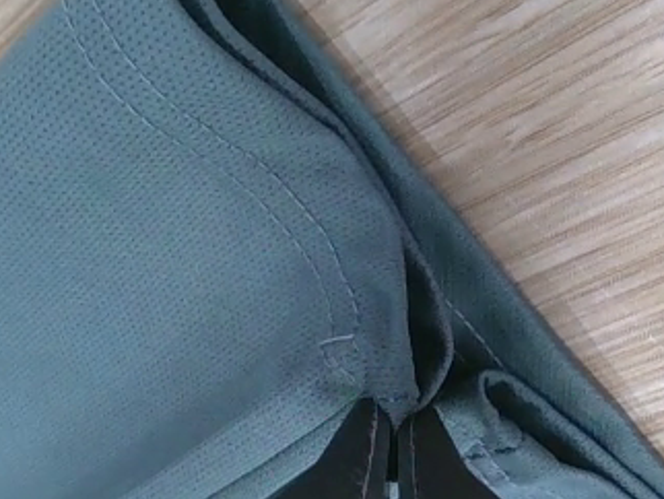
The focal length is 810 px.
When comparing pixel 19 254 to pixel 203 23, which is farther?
pixel 19 254

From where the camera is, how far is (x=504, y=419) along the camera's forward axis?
15.7cm

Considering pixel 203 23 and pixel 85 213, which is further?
pixel 85 213

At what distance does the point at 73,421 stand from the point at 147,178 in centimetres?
7.4

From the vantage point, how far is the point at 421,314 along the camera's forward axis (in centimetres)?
15.0

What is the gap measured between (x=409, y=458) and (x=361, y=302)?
0.05 m

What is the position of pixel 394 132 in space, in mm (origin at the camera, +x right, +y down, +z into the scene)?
(11, -20, 142)

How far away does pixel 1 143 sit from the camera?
0.16 metres

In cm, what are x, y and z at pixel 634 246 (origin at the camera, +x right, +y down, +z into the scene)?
(5.3, -0.1, 13.8)

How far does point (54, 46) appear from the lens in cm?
14.6

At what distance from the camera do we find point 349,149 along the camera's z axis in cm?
14.1

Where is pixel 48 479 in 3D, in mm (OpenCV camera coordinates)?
(-73, 60, 213)

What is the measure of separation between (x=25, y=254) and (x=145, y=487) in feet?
0.22

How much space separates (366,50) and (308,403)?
0.241 ft

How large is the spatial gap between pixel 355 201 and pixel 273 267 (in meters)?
0.02

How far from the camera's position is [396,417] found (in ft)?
0.43

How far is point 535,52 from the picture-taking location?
0.421 feet

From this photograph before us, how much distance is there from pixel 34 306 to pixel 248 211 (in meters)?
0.06

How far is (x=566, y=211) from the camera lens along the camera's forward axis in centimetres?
13.9

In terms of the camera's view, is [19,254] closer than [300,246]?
No

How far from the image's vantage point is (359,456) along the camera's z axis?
0.11 m
